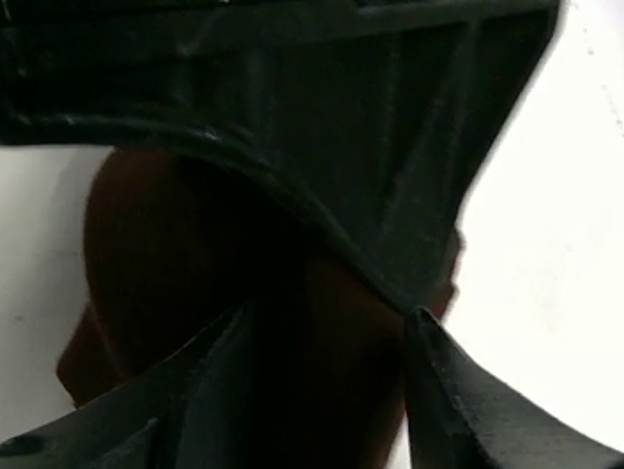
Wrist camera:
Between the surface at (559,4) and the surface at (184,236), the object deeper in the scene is the surface at (184,236).
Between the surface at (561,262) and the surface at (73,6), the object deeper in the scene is the surface at (561,262).
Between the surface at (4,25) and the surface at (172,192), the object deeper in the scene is the surface at (172,192).
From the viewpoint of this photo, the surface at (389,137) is 118 millimetres away.
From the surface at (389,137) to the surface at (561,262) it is 147 millimetres.
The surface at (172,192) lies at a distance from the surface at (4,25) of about 78 millimetres.
